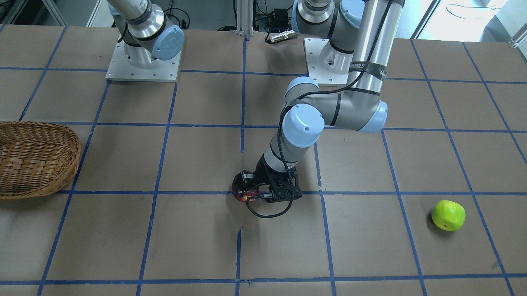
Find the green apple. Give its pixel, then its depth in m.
(448, 215), 0.774 m
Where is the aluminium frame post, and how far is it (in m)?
(245, 8), 1.090 m
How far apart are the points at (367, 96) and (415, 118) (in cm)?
53.5
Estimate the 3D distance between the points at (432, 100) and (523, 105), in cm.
35.4
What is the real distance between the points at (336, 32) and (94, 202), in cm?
92.1
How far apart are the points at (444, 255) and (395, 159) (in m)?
0.307
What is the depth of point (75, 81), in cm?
103.8
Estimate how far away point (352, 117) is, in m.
0.614
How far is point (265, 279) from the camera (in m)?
0.738
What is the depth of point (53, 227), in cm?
77.7
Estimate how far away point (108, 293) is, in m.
0.704
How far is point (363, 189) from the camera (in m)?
0.877
